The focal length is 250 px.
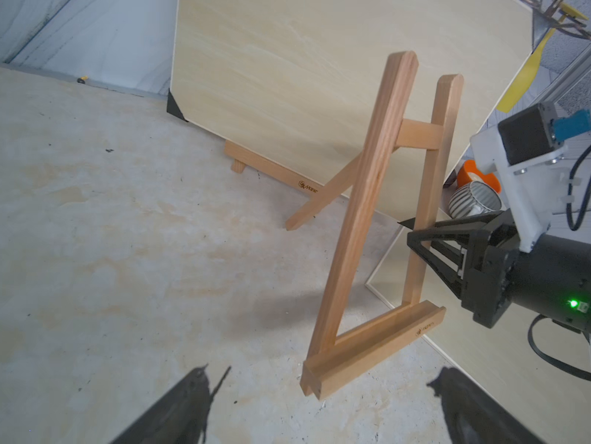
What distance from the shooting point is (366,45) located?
0.32m

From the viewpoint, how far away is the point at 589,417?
0.37m

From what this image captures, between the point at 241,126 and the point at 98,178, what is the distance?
212 mm

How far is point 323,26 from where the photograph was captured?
0.32 metres

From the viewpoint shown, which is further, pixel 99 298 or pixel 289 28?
pixel 289 28

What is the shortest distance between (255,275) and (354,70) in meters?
0.29

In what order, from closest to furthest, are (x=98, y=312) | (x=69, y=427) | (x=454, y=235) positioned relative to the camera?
(x=454, y=235), (x=69, y=427), (x=98, y=312)

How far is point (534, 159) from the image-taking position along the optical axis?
0.15m

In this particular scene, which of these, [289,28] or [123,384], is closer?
[123,384]

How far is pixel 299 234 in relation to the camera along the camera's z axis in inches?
16.50

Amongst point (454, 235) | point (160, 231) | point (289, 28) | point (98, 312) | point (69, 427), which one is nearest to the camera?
point (454, 235)

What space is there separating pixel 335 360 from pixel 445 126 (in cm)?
21.5

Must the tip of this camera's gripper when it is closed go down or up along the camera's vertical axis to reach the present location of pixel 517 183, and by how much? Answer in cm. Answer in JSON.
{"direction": "up", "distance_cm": 8.0}

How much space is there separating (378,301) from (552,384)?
1.142 ft

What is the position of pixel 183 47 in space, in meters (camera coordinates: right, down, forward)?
(-0.152, -0.223, 0.369)

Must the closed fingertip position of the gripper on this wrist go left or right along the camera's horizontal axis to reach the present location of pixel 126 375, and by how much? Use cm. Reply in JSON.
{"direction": "left", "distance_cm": 18.0}

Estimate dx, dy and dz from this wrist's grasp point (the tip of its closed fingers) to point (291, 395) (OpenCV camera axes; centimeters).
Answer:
(-1.3, 13.7, 19.3)

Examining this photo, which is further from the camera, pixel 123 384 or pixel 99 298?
pixel 99 298

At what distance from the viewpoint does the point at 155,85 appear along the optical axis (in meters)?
0.52

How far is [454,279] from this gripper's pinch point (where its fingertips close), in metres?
0.17

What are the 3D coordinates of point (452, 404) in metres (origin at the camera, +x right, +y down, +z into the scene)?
(0.051, 0.056, 0.074)

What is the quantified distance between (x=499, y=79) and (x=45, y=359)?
0.60m

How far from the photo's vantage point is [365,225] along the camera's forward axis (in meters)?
0.19

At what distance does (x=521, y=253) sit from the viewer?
0.16 meters

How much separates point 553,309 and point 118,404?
1.233 feet

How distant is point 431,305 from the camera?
10.59 inches

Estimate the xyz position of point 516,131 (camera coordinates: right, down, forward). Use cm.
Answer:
(14.2, -5.5, 15.0)
